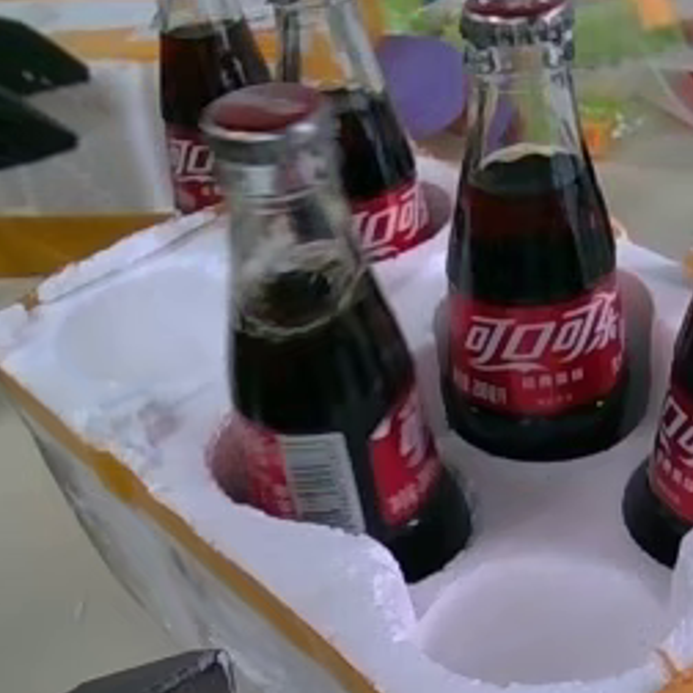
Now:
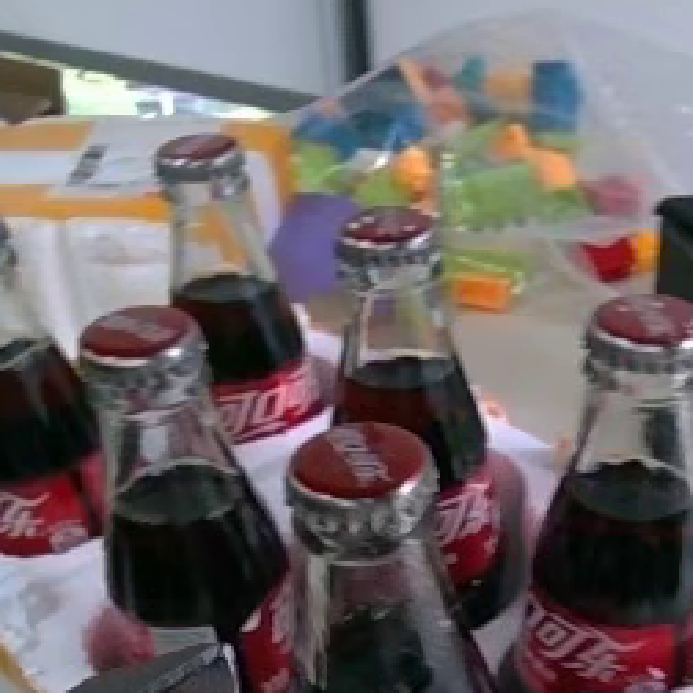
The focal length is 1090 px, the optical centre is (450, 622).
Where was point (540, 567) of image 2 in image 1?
[680, 371]
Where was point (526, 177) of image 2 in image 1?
[624, 13]
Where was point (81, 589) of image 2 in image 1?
[202, 407]
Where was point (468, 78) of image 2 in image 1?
out of view
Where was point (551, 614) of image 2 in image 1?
out of view
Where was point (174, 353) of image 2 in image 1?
[305, 128]
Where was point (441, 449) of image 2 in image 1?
[570, 254]
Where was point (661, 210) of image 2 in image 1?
out of view
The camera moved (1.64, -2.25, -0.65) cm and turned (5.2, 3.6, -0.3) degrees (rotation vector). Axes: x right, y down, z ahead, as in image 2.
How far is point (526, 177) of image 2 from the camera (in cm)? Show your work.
Match in image 1: (624, 13)
Lens distortion: too large to triangulate
Estimated depth ~ 64.3 cm
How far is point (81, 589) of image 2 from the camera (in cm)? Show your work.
Match in image 1: (202, 407)
Lens distortion: small
Without the rotation = (202, 407) rotated by (-5.2, -3.6, 0.3) degrees = (134, 504)
Parallax in y = 504 - 589 = -85 px
Pixels from centre = 504 - 622 = -118 px
Depth = (focal length * move down - pixels from centre * move ahead) / parallax = (1090 * (-2.25) - (-118) * (-0.65)) / (-85) = (-2452.5 - 76.7) / (-85) = -2529.2 / (-85) = 29.8 cm
